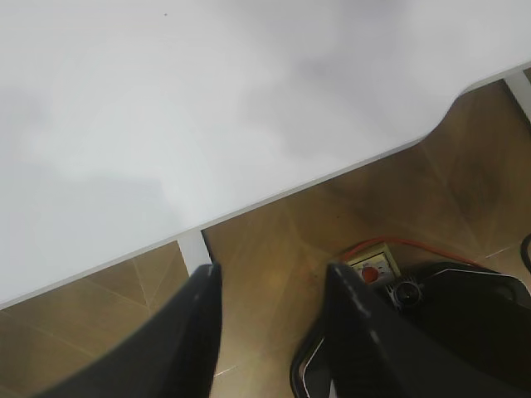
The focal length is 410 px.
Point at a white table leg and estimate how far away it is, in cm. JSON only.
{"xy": [192, 245], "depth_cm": 102.6}
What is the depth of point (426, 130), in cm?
32.0
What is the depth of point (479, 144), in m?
1.113
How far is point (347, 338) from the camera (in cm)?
9.3
